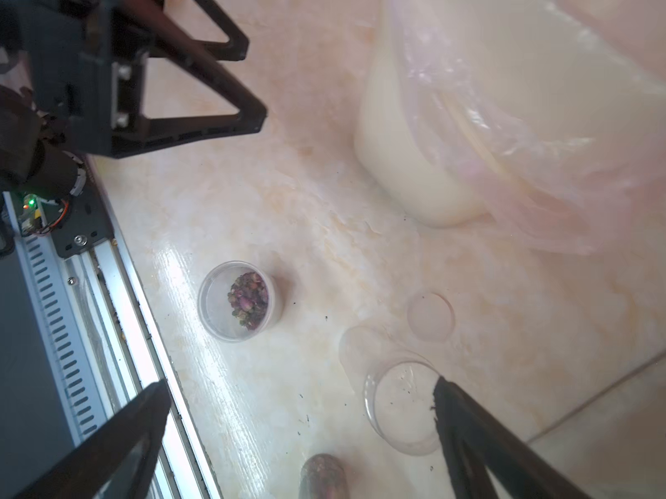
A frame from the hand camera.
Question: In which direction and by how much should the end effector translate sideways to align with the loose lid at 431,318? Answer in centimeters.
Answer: right 16.3 cm

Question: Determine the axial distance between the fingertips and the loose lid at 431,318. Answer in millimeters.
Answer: 212 mm

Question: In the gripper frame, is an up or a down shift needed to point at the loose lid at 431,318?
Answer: down

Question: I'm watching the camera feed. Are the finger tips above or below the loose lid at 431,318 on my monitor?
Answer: below

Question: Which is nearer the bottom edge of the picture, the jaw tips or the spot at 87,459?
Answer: the spot at 87,459

